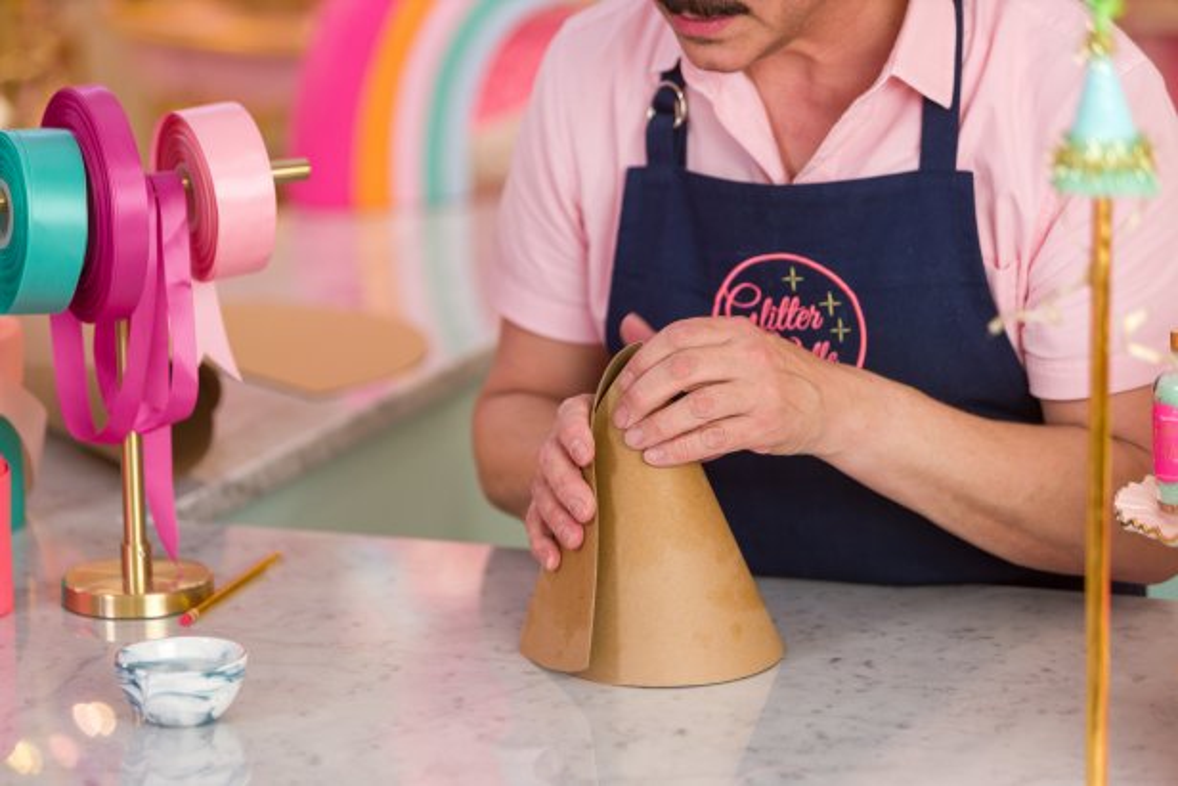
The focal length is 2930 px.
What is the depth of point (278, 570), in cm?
234.3
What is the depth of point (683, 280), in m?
2.42
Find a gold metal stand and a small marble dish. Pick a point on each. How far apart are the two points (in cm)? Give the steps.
Gold metal stand: pixel (138, 565), depth ≈ 224.1 cm
Small marble dish: pixel (180, 679), depth ≈ 199.4 cm
Difference across the image ≈ 9.2 cm
Depth difference = 224.1 − 199.4 = 24.7 cm
Straight-line distance = √(difference across the image² + depth difference²) = √(9.2² + 24.7²) = 26.4 cm
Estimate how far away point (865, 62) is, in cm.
239.1
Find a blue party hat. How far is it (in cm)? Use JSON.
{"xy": [1104, 136], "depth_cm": 163.7}
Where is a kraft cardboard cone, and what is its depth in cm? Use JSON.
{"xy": [651, 578], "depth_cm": 205.2}
